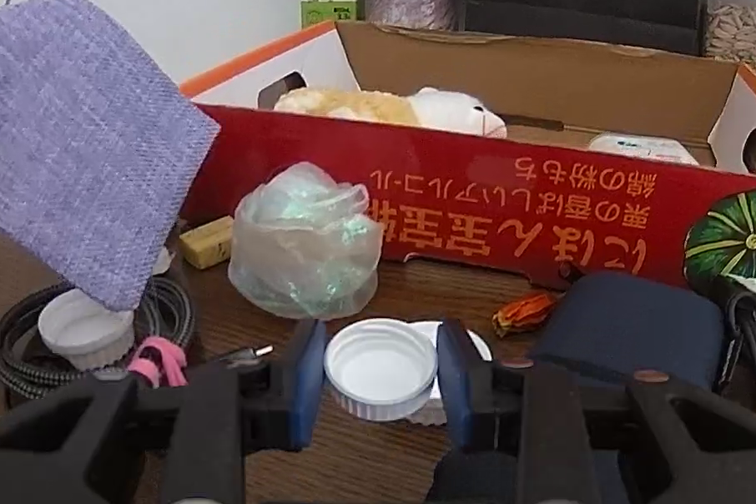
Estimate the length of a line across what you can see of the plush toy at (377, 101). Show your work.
Real size ≈ 12.5 cm
Opposite edges: (290, 91), (498, 116)
Size in pixels = √((498 - 290)² + (116 - 91)²) = 209 px
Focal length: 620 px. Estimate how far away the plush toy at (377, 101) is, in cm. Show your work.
Depth = focal length · real size / size in pixels = 620 · 12.5 / 209 = 37.1 cm
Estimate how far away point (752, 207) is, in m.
0.224
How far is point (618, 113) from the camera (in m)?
0.450
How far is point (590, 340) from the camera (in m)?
0.199
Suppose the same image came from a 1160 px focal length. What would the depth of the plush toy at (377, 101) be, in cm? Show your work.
Depth = focal length · real size / size in pixels = 1160 · 12.5 / 209 = 69.4 cm
